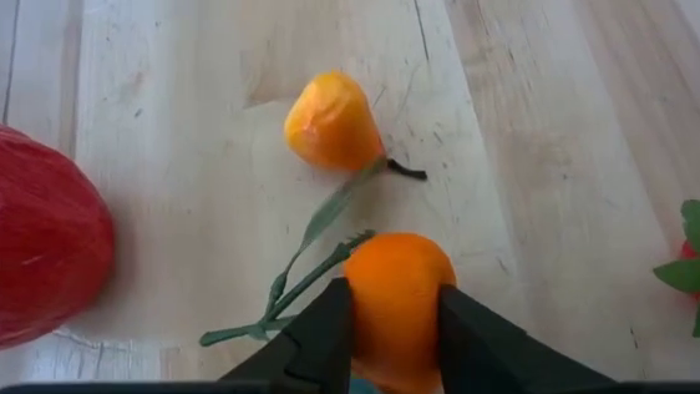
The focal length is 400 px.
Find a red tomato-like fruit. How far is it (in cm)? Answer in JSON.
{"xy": [31, 216], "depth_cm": 12.2}
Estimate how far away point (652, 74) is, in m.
0.135
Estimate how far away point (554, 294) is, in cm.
12.5
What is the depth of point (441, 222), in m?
0.139
